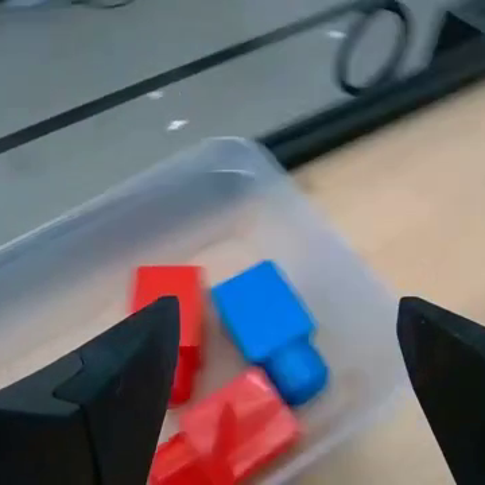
Input: Is the gripper lined up with the red block near (160, 280) to within 3 cm?
Output: no
Input: Please say distance from gripper finger tip until the blue block near (266, 318). Tell me briefly.
Output: Roughly 7.2 cm.
Input: Along the gripper's pointing direction, how far is the fingertip plane from the red block near (160, 280)? Tell me briefly.
Output: Approximately 7.6 cm.
